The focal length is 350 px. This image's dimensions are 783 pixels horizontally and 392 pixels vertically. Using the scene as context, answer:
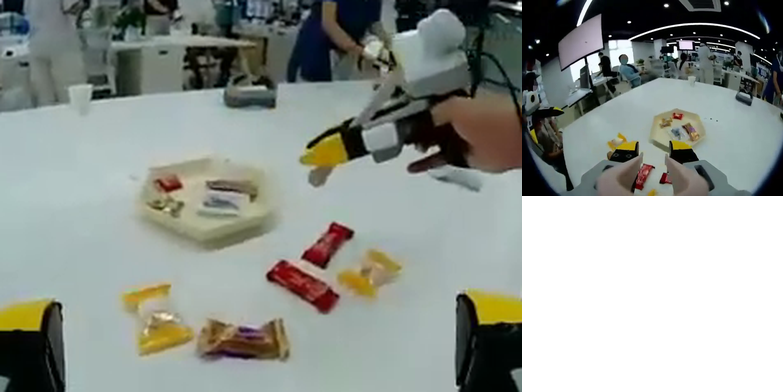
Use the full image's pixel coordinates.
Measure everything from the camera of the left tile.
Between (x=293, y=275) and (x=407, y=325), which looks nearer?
(x=407, y=325)

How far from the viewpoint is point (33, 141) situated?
0.635m

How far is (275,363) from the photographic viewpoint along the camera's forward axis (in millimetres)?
295

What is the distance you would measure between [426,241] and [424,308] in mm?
140

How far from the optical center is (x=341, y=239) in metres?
0.452

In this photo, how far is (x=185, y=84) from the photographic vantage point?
260.9cm

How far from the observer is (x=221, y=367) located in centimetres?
28.5

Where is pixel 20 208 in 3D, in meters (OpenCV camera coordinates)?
(-0.358, 0.033, 0.435)

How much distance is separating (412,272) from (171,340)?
29.3 centimetres

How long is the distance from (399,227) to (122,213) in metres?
0.401

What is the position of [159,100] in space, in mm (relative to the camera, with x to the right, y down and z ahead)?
(-292, -264, 938)

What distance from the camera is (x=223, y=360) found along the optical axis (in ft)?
0.961

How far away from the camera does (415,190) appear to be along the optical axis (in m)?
0.596

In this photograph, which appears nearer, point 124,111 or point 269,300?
point 269,300

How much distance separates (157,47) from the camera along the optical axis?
7.352ft

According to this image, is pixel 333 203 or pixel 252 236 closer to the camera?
pixel 252 236

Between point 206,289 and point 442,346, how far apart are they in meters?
0.259
